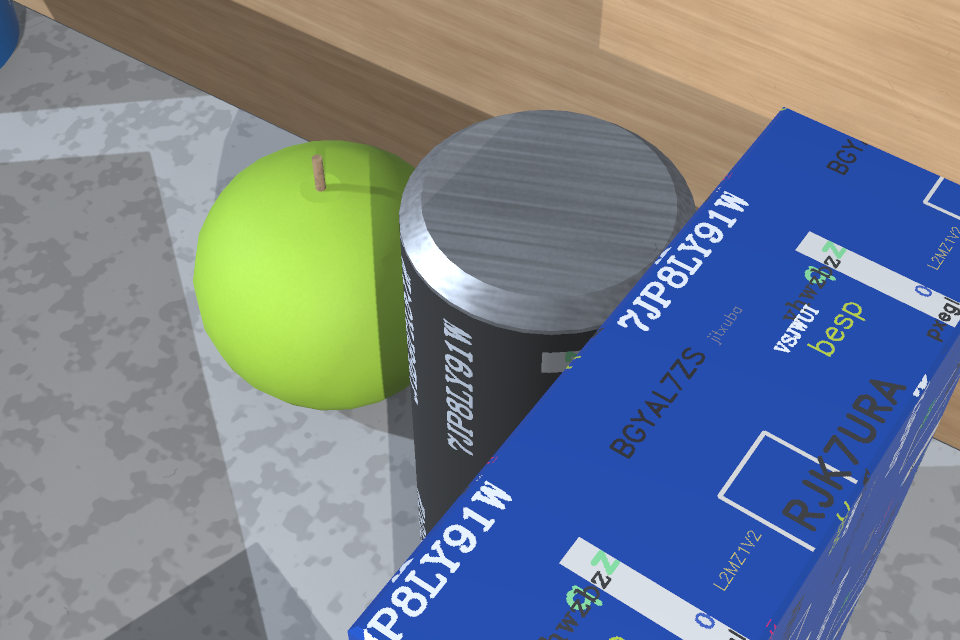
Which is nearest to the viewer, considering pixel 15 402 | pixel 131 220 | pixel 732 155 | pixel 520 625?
pixel 520 625

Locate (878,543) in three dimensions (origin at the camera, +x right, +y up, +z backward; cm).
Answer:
(6.6, -3.7, -23.0)

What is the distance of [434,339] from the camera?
0.817ft

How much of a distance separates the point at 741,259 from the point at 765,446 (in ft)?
0.091

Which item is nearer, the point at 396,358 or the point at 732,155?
the point at 396,358

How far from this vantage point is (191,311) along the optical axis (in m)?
0.402

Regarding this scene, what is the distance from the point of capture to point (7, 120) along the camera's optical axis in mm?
451

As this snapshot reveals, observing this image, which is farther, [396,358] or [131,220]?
[131,220]

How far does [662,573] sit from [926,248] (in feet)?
0.191

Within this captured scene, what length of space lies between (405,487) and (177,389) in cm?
7.1

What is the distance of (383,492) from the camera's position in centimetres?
36.4

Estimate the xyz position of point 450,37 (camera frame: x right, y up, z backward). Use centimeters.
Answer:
(-1.9, 18.7, -92.3)

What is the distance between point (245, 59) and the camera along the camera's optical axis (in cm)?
107.2

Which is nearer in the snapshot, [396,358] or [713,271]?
[713,271]

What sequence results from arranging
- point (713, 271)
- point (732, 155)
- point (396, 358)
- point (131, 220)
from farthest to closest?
point (732, 155) → point (131, 220) → point (396, 358) → point (713, 271)

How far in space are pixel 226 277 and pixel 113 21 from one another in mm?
867

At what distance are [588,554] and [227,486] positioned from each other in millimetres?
231

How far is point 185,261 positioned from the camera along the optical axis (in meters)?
0.413

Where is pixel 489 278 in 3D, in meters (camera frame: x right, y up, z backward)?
(0.002, 0.007, -0.234)

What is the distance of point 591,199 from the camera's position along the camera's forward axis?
24.5cm

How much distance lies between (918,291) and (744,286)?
0.021 meters

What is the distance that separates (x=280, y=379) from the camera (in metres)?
0.346

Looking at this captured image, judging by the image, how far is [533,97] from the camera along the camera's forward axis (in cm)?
91.8
